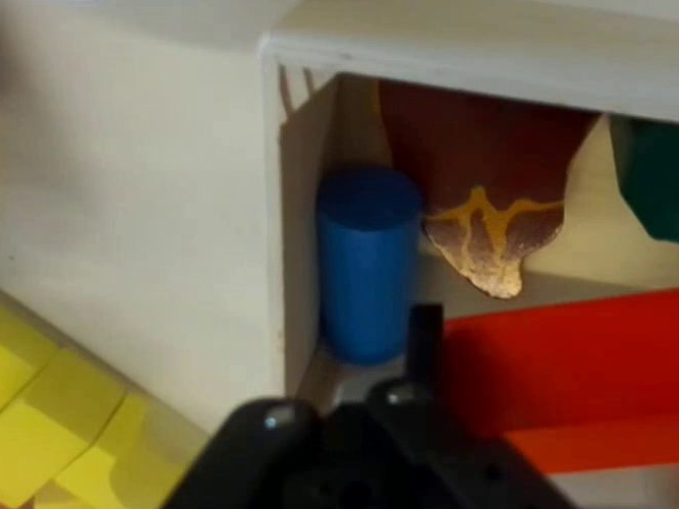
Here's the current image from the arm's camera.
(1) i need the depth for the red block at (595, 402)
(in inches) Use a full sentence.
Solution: From the viewpoint of this photo, the red block at (595, 402) is 5.6 inches away.
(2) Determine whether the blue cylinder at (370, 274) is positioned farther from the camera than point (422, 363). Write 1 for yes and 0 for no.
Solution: 1
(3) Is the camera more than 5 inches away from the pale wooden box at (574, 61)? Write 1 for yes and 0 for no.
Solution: 1
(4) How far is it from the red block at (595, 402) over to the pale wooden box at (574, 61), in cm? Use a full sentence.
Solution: Between the red block at (595, 402) and the pale wooden box at (574, 61), the distance is 7.3 centimetres.
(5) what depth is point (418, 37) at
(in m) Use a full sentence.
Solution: Seen from the camera, point (418, 37) lies at a depth of 0.161 metres.
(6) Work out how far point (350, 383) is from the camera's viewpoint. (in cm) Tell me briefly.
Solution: Point (350, 383) appears at a camera distance of 23.3 centimetres.
